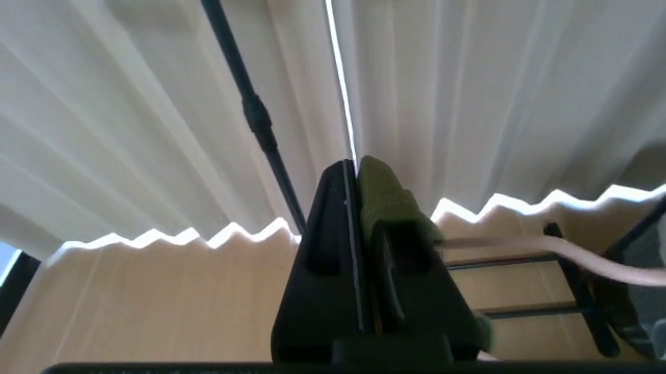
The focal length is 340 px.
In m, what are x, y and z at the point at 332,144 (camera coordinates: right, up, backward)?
(0.008, 0.103, -0.828)

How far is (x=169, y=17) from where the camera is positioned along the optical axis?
1.884ft

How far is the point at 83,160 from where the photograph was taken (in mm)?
896

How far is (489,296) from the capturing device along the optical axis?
107.8 centimetres

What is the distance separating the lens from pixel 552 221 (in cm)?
110.6

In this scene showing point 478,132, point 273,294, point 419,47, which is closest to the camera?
point 419,47

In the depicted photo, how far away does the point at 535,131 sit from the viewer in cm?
78.5

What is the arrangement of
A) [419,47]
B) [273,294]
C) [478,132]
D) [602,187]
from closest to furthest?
1. [419,47]
2. [478,132]
3. [602,187]
4. [273,294]

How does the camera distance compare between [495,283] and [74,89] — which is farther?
[495,283]

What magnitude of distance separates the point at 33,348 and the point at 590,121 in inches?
75.06

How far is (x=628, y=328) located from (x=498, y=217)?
419mm

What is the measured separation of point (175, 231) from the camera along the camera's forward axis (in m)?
1.198

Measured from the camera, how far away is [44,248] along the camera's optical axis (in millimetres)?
1325

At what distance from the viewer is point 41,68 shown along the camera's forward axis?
2.215 ft

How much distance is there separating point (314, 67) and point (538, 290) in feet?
3.218

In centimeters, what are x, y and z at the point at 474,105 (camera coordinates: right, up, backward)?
(30.5, 17.3, -71.0)

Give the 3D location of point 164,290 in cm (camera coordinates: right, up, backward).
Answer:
(-63.0, -39.7, -129.4)

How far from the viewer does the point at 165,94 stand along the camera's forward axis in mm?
715

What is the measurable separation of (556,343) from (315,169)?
2.815 ft

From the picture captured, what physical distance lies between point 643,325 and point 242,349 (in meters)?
1.098

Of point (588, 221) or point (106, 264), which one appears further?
point (106, 264)

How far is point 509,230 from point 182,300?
118.4cm
